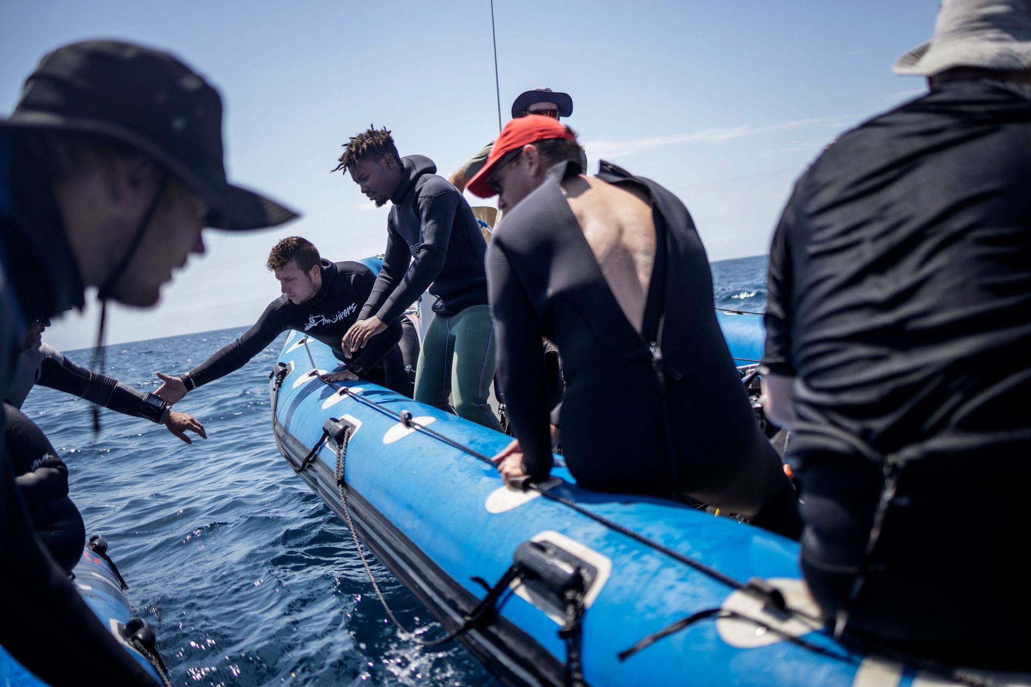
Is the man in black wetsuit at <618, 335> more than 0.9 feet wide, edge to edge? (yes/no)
yes

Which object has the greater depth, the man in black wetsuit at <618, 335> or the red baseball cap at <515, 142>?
the red baseball cap

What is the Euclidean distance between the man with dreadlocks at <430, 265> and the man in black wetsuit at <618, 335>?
4.7 feet

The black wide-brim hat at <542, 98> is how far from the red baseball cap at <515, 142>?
6.3 feet

